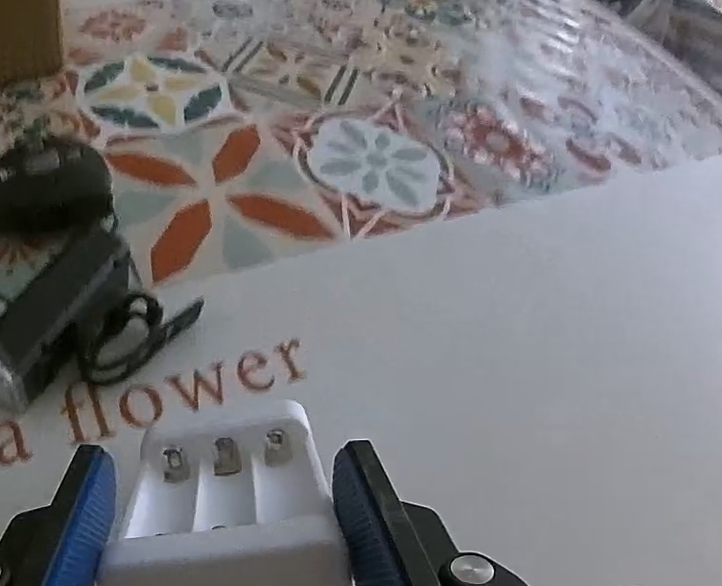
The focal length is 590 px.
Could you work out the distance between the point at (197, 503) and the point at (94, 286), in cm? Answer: 10.3
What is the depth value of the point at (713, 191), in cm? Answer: 39.8
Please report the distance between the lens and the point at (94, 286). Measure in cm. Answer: 18.2
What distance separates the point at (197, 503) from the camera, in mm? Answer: 108
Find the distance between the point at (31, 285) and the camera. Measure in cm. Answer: 17.1
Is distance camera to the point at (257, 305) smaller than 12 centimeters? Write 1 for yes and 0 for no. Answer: 0
